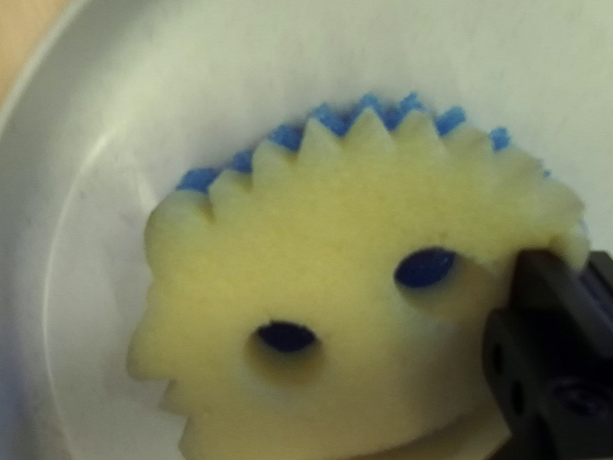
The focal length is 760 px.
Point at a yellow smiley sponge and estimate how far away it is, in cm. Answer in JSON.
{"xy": [352, 369], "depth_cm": 16.4}
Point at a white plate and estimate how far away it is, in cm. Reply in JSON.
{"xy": [4, 284], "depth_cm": 19.1}
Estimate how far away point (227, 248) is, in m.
0.153
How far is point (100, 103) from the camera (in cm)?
18.0
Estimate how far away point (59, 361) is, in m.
0.209
